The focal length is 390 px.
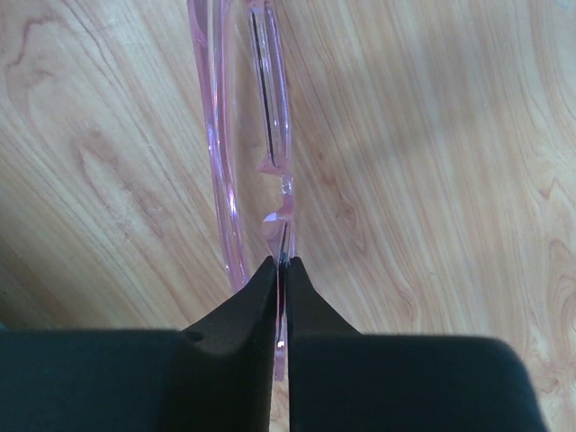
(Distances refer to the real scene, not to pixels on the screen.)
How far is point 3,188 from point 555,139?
0.23m

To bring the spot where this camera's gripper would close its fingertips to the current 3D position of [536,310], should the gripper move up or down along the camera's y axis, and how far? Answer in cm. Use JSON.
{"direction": "down", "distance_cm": 3.4}

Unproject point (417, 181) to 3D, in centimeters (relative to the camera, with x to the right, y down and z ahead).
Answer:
(5.7, -1.5, 16.9)

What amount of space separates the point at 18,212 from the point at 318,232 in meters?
0.12

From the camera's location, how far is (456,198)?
6.88 inches

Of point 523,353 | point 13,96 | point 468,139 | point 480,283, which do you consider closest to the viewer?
point 13,96

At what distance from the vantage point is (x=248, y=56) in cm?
14.2

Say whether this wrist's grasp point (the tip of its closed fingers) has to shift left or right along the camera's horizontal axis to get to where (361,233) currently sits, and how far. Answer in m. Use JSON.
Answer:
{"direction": "right", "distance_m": 0.035}

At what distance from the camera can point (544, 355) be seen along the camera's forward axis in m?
0.22

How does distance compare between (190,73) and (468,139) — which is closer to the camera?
(190,73)

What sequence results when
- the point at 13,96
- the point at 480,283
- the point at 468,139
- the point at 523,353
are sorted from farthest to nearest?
the point at 523,353, the point at 480,283, the point at 468,139, the point at 13,96

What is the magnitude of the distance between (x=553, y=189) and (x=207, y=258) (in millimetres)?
165

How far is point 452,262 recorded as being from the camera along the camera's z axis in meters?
0.19

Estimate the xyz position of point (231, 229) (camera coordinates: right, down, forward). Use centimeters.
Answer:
(-2.4, 0.6, 16.9)

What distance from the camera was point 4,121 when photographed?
14.3cm

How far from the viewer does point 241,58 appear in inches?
5.61

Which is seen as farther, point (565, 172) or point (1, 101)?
point (565, 172)

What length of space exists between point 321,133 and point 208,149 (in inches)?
1.81

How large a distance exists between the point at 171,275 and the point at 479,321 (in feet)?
0.53

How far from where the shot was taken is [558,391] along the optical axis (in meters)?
0.24

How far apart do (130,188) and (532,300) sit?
0.21m

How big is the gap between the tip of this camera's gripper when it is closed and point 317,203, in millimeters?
34

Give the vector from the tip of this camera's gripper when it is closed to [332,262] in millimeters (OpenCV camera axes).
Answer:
(23, 3, 32)

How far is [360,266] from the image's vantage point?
0.603 feet

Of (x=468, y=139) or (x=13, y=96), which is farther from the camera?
(x=468, y=139)

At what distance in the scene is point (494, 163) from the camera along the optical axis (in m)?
0.17

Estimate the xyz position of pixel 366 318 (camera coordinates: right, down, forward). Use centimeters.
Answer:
(4.0, 5.2, 19.6)
